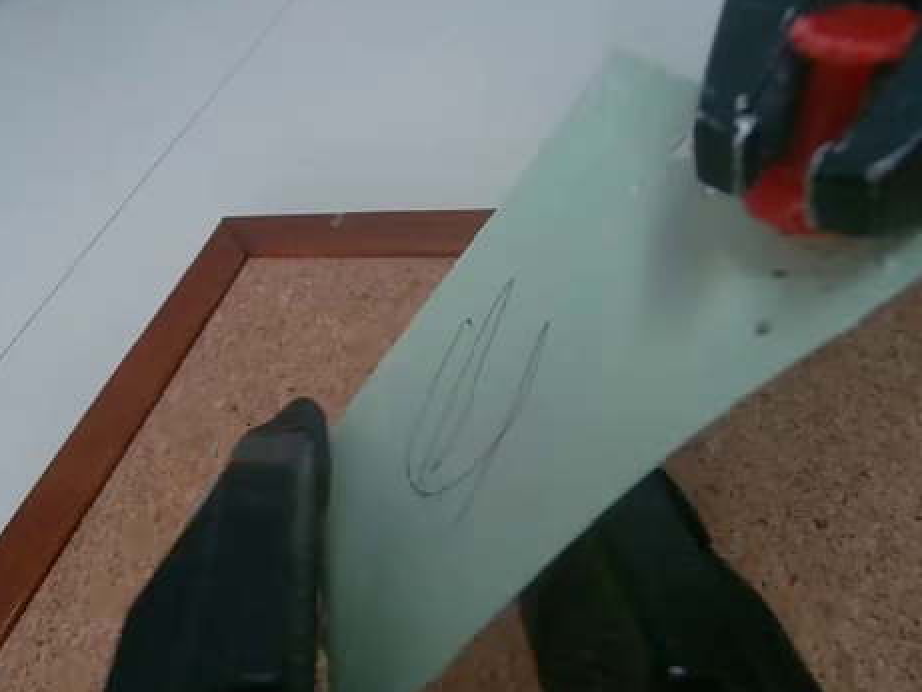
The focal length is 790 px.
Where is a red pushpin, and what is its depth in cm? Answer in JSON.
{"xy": [851, 41], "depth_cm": 5.0}
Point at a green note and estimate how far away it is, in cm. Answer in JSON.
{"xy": [619, 303], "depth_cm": 6.8}
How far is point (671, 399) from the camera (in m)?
0.061
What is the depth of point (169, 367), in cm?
20.8
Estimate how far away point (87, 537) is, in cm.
17.6
